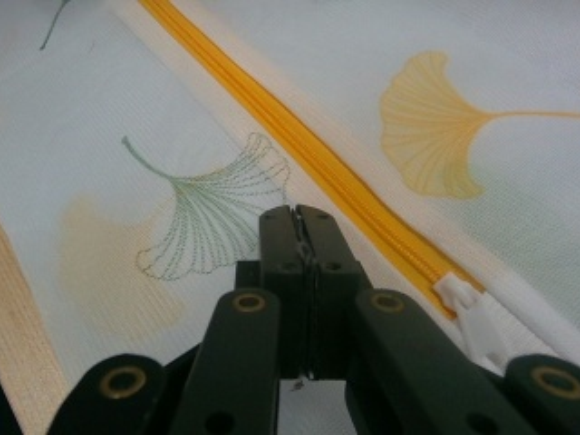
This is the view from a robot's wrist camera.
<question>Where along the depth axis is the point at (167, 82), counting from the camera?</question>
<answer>0.140 m</answer>
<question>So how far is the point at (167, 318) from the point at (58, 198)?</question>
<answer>0.058 m</answer>
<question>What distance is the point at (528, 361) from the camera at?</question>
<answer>0.058 m</answer>
